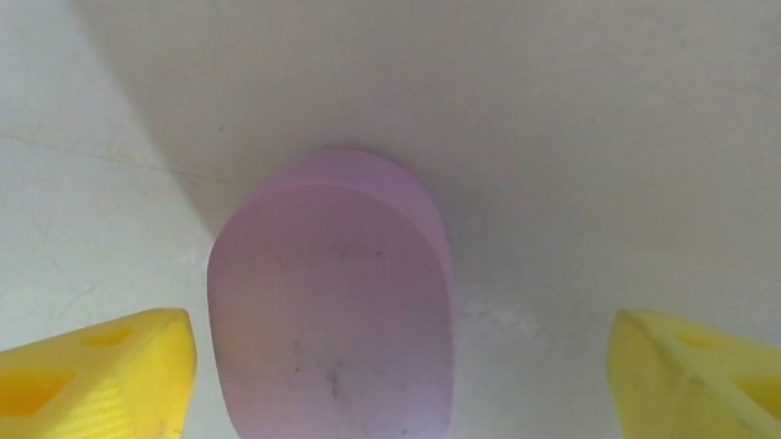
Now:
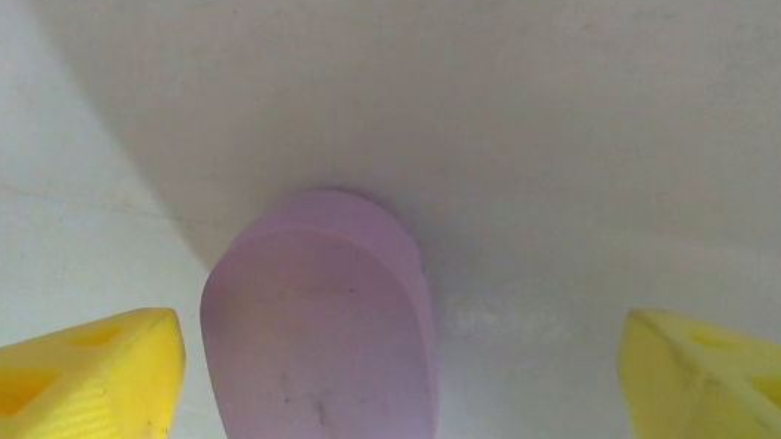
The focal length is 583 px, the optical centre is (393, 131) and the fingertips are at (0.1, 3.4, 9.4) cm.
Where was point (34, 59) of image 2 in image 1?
out of view
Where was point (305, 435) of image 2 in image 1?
[314, 408]
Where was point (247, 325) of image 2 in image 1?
[264, 285]
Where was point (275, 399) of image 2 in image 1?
[285, 368]
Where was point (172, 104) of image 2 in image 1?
[183, 47]
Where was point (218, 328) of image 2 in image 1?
[226, 290]
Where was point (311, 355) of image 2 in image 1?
[331, 321]
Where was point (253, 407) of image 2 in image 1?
[259, 375]
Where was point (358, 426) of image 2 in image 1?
[373, 400]
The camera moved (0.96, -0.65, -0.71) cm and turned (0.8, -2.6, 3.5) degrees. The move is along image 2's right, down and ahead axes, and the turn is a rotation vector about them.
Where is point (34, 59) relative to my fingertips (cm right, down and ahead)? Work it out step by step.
In image 1: out of view, so can't triangulate
Estimated depth ≈ 11.9 cm
Right of the camera = (x - centre x) · depth / focal length = (34 - 393) · 11.9 / 583 = -7.3 cm
Down from the camera = (y - centre y) · depth / focal length = (59 - 131) · 11.9 / 583 = -1.5 cm
Offset = (right, down, depth) - fingertips = (-7.3, -1.5, 11.9) - (0.1, 3.4, 9.4) = (-7.4, -4.9, 2.5) cm
If I closed now, would that point be between the fingertips? no
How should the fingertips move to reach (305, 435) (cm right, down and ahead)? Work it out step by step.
In image 1: (314, 408)
Lens distortion: small
Corrected for the turn = (314, 408) rotated by (-0.8, 2.6, -3.5) degrees = (358, 420)
Disparity in x = 358 - 305 = 53 px
Pixels from centre = 358 - 393 = -35 px
Depth = (focal length · move right - pixels from centre · move ahead) / disparity = (583 · 0.96 - (-35) · (-0.71)) / 53 = (559.68 - 24.85) / 53 = 534.83 / 53 = 10.1 cm
Right of the camera = (x - centre x) · depth / focal length = (305 - 393) · 10.1 / 583 = -1.5 cm
Down from the camera = (y - centre y) · depth / focal length = (435 - 131) · 10.1 / 583 = 5.3 cm
Offset = (right, down, depth) - fingertips = (-1.5, 5.3, 10.1) - (0.1, 3.4, 9.4) = (-1.6, 1.9, 0.7) cm
If I closed now, would that point be between the fingertips? no
